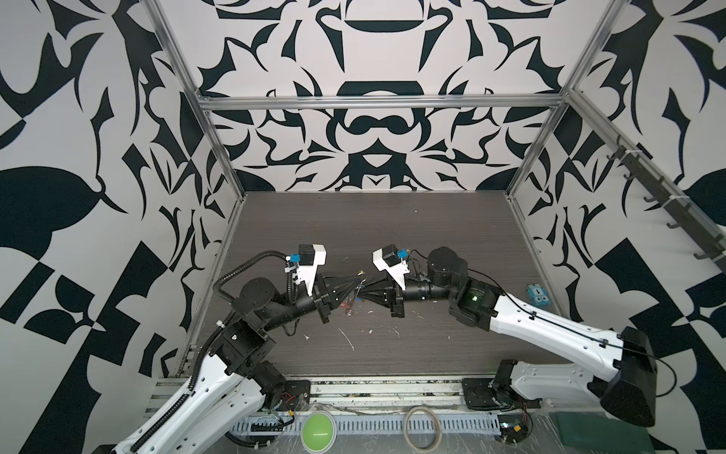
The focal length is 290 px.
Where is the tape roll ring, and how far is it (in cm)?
(439, 430), 69.0 cm
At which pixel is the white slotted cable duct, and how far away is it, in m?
(243, 424), 0.715 m
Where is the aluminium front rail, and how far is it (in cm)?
(428, 394), 76.6 cm
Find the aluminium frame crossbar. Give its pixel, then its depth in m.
(201, 101), 0.927 m
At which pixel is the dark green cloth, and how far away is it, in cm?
(580, 433), 68.7 cm
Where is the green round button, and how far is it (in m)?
(319, 431), 0.694 m
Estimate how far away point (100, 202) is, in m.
0.609
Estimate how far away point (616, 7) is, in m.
0.741
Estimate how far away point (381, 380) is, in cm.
78.8
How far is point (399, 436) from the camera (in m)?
0.698
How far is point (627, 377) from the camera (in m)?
0.397
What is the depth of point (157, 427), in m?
0.425
